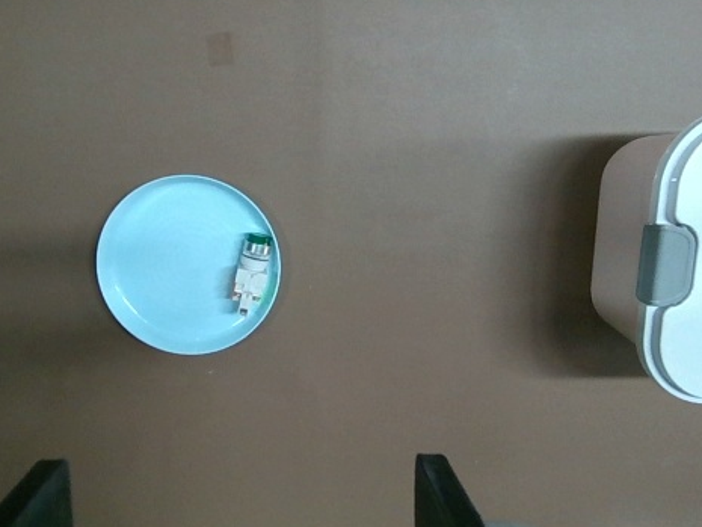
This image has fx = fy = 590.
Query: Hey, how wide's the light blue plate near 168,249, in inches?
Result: I'd put it at 7.3 inches.
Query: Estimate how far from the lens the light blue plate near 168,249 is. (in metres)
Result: It's 0.599 metres away.
